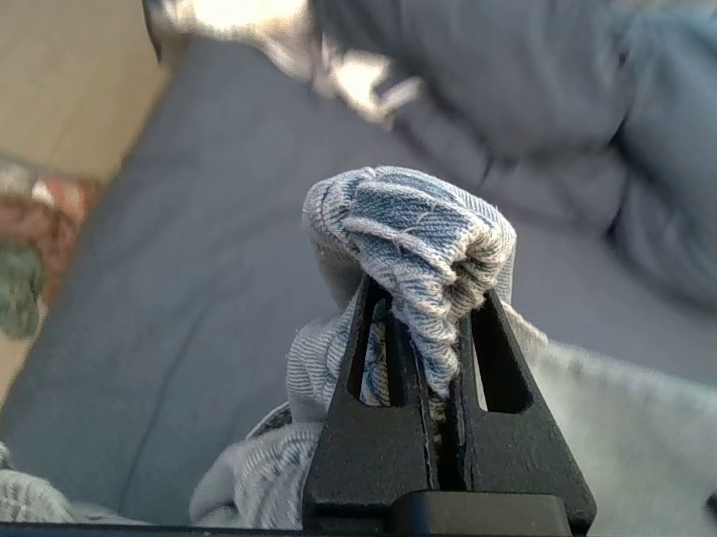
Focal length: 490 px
- Estimate the real-world distance between pixel (713, 198) and pixel (450, 60).
- 47.7cm
- Work out how far pixel (450, 60) is from the camera's viewpoint.
- 71.2cm
- Compute the depth of pixel (304, 175) in camera coordinates.
- 64.5cm
- I want the depth gap: how far behind pixel (56, 330) is pixel (575, 184)?
- 34.4cm
- Need depth of pixel (713, 198) from the camera.
- 75.0cm
- What's the depth to pixel (674, 31)?
- 78.7cm
- I'd like the distance from the camera to pixel (202, 30).
- 76.2cm
